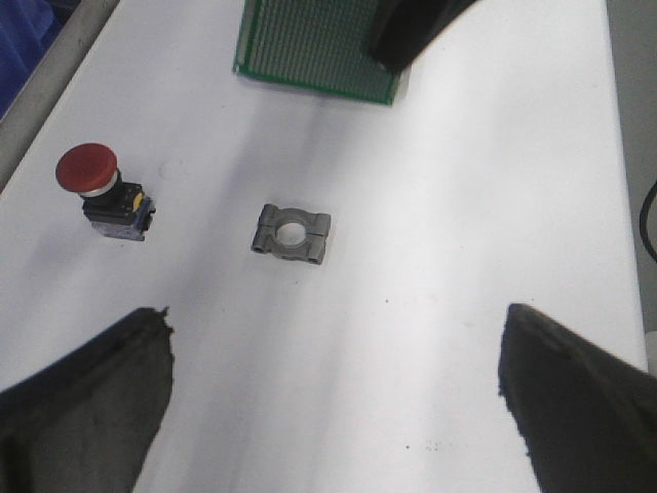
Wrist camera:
true distance the point at x=296, y=158 to the point at x=534, y=154 - 19.1 cm
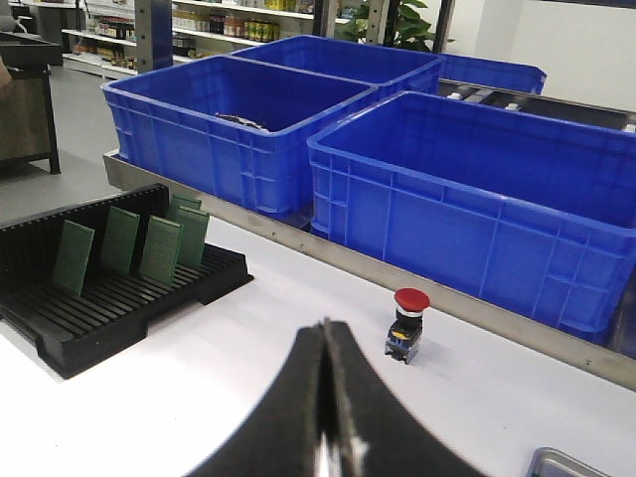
true distance the point at x=323, y=101 to the point at x=292, y=171 - 28.7 cm
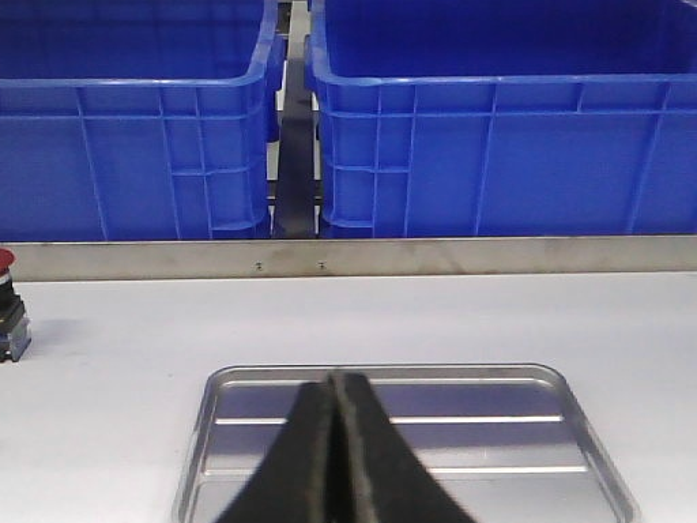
true distance the point at x=581, y=184 to the point at x=151, y=233 - 38.0 cm
